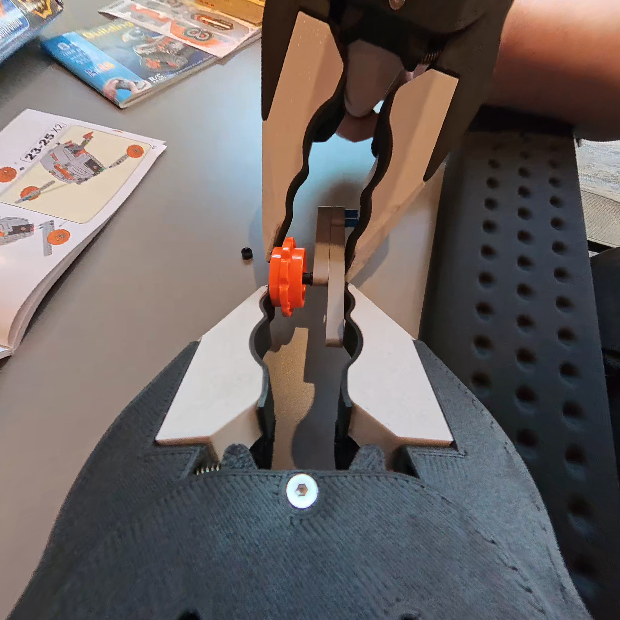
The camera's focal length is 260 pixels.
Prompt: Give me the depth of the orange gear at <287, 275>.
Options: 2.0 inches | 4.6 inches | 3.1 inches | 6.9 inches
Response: 4.6 inches

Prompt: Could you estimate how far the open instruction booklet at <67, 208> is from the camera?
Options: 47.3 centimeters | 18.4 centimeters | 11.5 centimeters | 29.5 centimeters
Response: 18.4 centimeters

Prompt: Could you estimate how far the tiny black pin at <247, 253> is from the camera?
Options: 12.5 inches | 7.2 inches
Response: 7.2 inches

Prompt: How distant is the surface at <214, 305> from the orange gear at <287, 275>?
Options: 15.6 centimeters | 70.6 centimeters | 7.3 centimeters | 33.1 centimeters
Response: 7.3 centimeters

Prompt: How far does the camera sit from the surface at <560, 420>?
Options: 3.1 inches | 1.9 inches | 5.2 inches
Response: 5.2 inches

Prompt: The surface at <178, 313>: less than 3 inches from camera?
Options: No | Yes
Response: No

